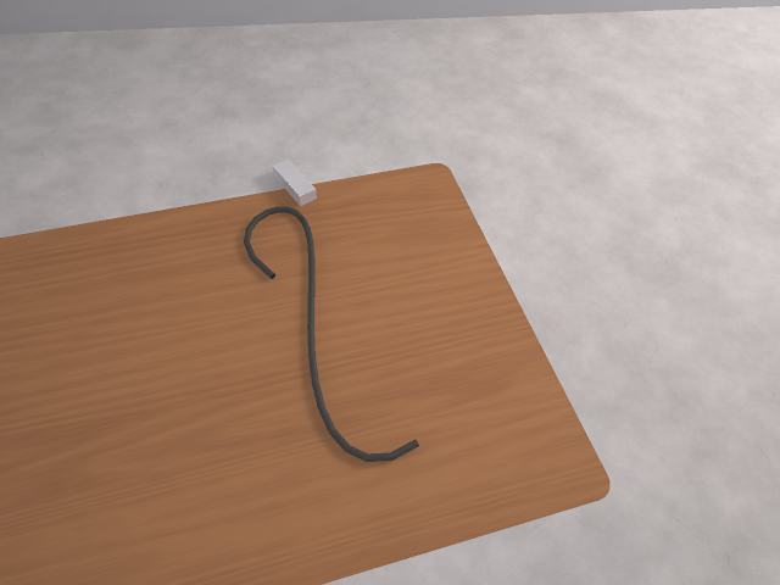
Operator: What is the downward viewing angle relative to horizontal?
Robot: approximately 53 deg
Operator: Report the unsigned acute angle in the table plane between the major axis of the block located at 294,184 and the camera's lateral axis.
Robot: approximately 54 deg
